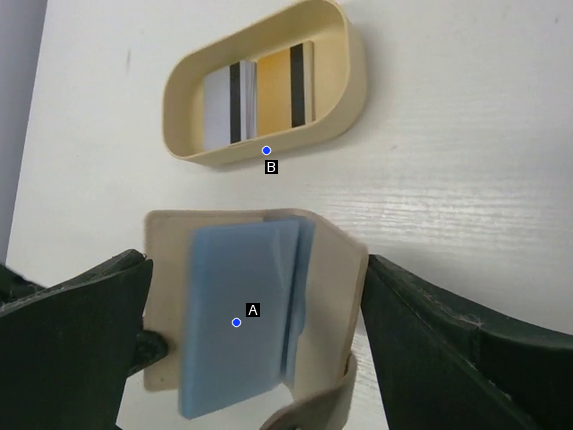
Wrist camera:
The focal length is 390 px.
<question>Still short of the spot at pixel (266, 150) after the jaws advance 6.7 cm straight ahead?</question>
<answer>Yes.</answer>
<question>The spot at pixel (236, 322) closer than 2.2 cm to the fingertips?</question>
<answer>No.</answer>
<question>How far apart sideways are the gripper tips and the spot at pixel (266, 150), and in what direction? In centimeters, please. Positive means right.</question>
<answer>0.9</answer>
